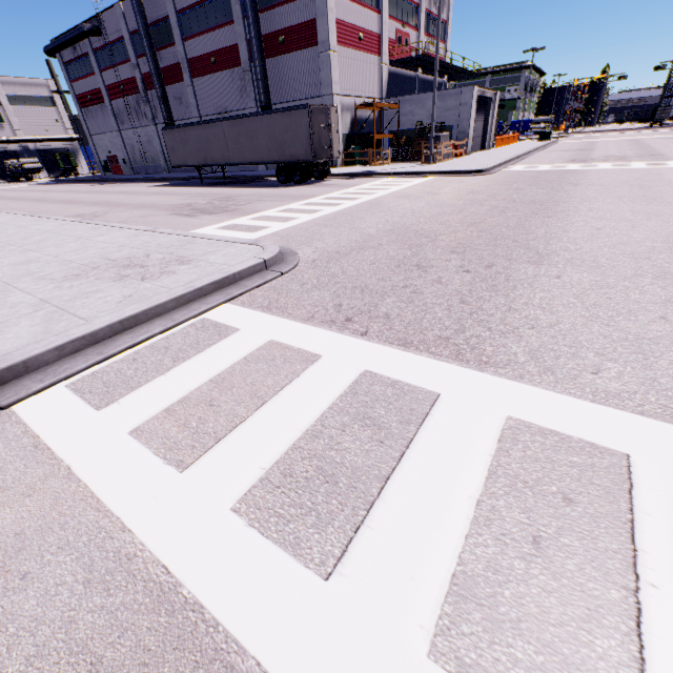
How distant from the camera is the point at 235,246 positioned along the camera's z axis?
7570 mm

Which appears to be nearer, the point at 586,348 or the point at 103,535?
the point at 103,535

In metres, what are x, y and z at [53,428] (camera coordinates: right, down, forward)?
(-2.67, 0.87, 3.18)

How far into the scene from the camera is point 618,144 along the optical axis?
3148 cm

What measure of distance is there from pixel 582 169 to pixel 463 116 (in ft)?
47.3

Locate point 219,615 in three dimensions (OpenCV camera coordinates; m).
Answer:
(-0.63, 1.50, 1.80)

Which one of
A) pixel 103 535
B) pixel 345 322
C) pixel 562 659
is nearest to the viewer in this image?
pixel 562 659

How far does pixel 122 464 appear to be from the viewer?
2746mm

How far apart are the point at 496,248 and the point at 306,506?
21.5ft

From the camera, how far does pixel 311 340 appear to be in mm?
4258

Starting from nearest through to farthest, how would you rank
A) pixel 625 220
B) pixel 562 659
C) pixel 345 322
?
pixel 562 659
pixel 345 322
pixel 625 220

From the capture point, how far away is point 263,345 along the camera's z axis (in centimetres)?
423

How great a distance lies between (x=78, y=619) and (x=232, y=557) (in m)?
0.83

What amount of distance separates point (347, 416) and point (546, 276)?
4502 millimetres

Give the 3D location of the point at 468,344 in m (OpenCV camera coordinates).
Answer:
(1.54, 0.09, 3.92)

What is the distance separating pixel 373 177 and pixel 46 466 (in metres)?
21.8

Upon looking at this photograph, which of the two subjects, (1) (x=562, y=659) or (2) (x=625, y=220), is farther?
(2) (x=625, y=220)

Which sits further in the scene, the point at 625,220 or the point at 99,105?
the point at 99,105

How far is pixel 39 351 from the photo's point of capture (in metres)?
3.93

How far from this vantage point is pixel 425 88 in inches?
1471

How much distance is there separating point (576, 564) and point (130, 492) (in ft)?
9.69

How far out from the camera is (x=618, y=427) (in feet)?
8.89

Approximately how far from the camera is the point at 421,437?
2762 millimetres
